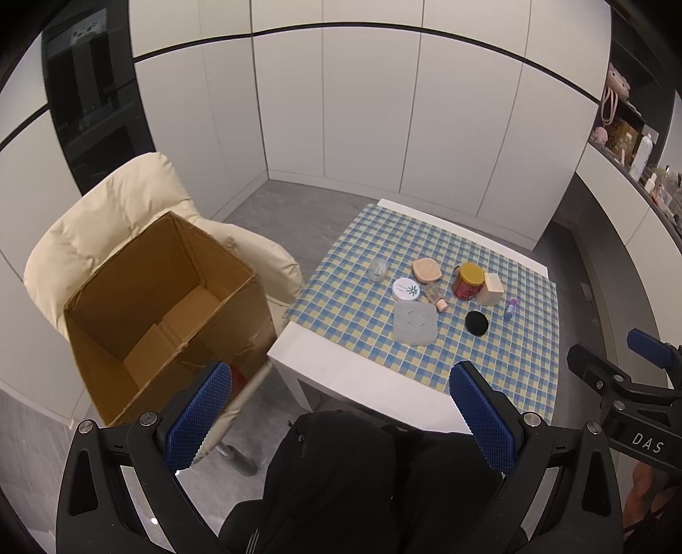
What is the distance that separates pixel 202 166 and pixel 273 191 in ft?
1.818

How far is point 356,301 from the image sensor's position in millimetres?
509

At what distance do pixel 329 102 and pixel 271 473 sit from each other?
4.859 feet

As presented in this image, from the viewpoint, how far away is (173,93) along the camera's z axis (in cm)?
69.7

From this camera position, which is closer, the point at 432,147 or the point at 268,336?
the point at 268,336

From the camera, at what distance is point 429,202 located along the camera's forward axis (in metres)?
1.378

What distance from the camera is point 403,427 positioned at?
1.240ft

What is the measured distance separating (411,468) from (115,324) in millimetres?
584

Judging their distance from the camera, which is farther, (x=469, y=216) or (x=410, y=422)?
(x=469, y=216)

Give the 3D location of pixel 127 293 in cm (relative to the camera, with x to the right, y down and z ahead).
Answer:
(-41.7, 1.1, 39.1)

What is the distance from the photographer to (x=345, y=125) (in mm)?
1203

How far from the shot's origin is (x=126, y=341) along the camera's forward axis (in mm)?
422

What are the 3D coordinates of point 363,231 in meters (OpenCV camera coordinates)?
(0.059, -0.139, 0.634)

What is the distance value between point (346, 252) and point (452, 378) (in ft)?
1.650

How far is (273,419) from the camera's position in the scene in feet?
2.553

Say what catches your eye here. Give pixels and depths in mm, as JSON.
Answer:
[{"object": "open cardboard box", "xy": [171, 298], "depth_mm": 507}]

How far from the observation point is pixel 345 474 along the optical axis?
267mm

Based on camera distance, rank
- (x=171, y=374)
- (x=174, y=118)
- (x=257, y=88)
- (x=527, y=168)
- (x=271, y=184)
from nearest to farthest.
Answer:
1. (x=171, y=374)
2. (x=174, y=118)
3. (x=527, y=168)
4. (x=257, y=88)
5. (x=271, y=184)
